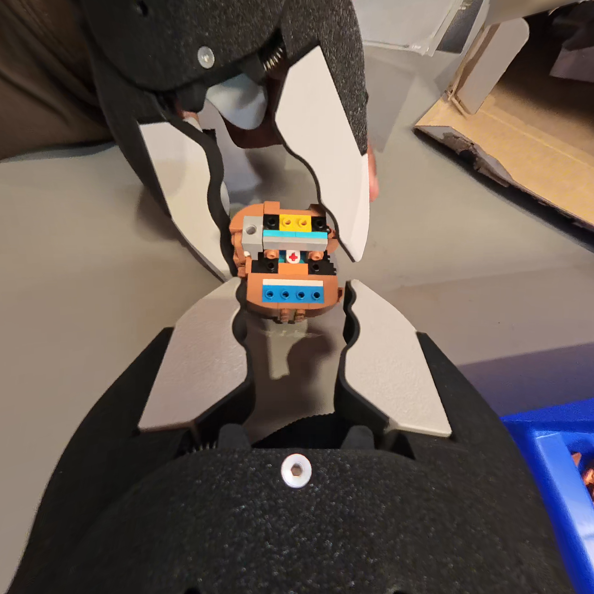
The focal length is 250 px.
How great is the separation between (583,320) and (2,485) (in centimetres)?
36.8

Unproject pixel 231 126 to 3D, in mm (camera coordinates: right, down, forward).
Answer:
(-38, -99, 145)

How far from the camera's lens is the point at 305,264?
134 mm

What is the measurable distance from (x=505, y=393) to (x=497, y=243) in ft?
0.378

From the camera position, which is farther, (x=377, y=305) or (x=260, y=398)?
(x=260, y=398)

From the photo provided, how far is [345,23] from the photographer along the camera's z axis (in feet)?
0.282

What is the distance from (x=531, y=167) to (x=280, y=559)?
12.95 inches

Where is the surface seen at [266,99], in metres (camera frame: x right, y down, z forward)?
(-0.015, -0.095, 0.120)

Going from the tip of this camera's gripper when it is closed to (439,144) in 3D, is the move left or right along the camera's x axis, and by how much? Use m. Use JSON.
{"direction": "right", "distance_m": 0.134}

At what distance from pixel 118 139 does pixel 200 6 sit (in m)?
0.061

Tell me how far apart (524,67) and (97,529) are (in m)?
0.482

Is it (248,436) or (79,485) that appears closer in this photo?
(79,485)

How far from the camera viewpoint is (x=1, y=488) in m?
0.123

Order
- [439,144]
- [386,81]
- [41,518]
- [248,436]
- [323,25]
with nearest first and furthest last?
[41,518] < [323,25] < [248,436] < [439,144] < [386,81]

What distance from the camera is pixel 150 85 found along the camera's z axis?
0.097 m

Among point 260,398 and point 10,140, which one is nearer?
point 260,398

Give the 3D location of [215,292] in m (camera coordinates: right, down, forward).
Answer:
(-0.036, -0.002, 0.110)

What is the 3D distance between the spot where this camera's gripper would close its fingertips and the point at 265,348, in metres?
0.047

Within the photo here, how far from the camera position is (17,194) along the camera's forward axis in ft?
0.588

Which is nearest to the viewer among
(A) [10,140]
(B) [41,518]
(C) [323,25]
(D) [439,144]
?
(B) [41,518]

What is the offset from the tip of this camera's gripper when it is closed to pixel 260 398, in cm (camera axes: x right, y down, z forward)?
(-2.1, 6.9, 0.3)

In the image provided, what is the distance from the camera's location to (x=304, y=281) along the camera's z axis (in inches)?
5.18

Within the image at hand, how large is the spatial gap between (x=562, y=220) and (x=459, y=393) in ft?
0.818

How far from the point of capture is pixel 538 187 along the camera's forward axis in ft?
0.720

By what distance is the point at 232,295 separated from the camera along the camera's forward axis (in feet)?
0.358

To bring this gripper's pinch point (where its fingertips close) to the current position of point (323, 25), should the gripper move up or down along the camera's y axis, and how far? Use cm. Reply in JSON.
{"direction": "up", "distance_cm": 8.6}

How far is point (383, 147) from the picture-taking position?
0.226 meters
